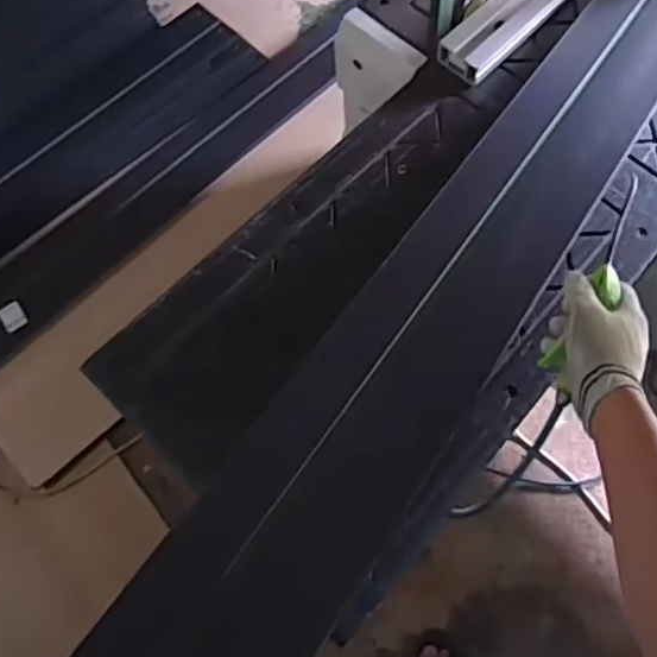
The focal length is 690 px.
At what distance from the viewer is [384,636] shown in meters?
1.45

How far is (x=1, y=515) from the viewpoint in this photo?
5.034 feet

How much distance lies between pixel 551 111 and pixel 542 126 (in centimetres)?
3.0

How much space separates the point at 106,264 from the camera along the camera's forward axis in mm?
1671

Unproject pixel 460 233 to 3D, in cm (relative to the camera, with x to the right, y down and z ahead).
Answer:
(15.1, -10.9, 74.8)

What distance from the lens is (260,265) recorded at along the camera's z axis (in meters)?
0.83

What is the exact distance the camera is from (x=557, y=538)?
1.39 metres

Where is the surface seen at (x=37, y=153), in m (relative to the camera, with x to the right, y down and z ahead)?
(-0.647, -0.412, 1.627)

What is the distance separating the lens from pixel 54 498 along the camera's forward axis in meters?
1.56

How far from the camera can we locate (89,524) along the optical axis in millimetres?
1528

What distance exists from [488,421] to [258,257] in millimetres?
326

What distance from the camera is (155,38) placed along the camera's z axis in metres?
1.71

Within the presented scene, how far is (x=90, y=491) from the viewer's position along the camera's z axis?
5.051 feet

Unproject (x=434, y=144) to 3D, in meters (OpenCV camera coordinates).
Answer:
(0.144, -0.247, 0.877)
